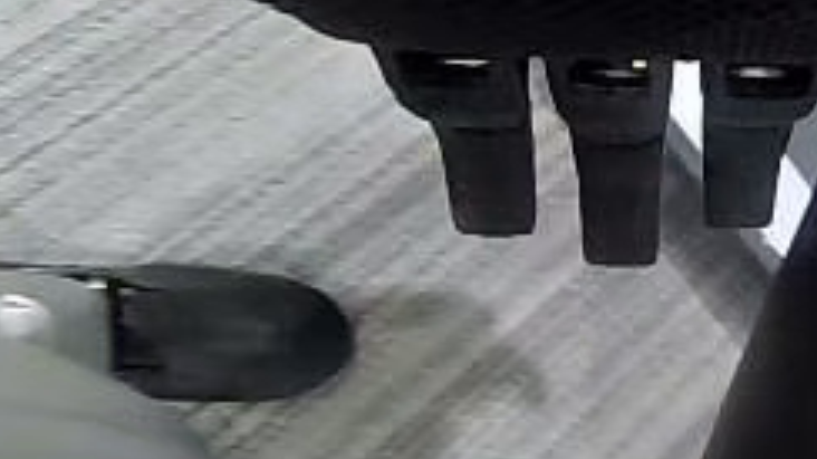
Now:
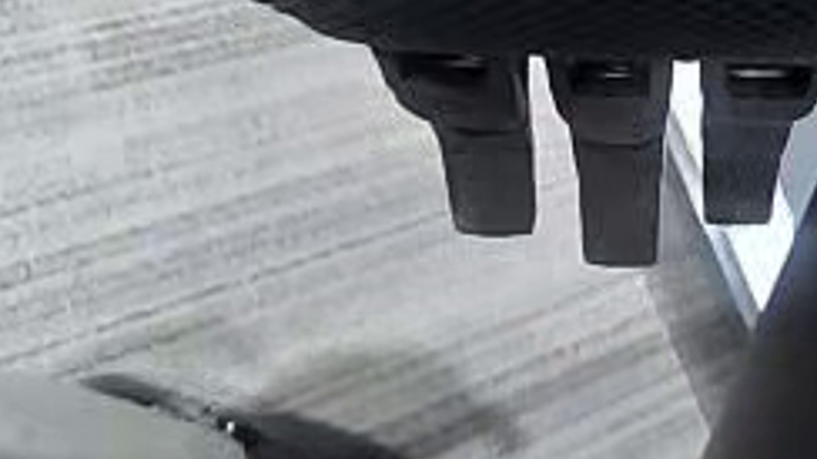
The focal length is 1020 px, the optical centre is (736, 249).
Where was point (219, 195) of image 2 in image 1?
[18, 68]
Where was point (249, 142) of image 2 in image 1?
[29, 3]
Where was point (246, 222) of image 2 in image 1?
[58, 89]
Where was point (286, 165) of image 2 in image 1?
[80, 19]
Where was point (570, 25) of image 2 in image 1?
on the gripper
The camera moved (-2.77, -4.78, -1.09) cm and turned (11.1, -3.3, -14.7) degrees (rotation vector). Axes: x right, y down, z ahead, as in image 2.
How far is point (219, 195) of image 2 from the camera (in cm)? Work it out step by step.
In image 1: (18, 68)
Lens distortion: small
Without the rotation = (18, 68) rotated by (-11.1, 3.3, 14.7) degrees = (162, 111)
Shift in y = 111 - 195 = -84 px
Pixels from centre = 111 - 249 = -138 px
Depth = (focal length * move down - pixels from centre * move ahead) / shift = (1020 * (-4.78) - (-138) * (-1.09)) / (-84) = (-4875.6 - 150.42) / (-84) = -5026.02 / (-84) = 59.8 cm
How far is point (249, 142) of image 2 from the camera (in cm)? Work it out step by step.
In image 1: (29, 3)
Lens distortion: small
Without the rotation = (29, 3) rotated by (-11.1, 3.3, 14.7) degrees = (193, 58)
Shift in y = 58 - 142 = -84 px
Pixels from centre = 58 - 249 = -191 px
Depth = (focal length * move down - pixels from centre * move ahead) / shift = (1020 * (-4.78) - (-191) * (-1.09)) / (-84) = (-4875.6 - 208.19) / (-84) = -5083.79 / (-84) = 60.5 cm
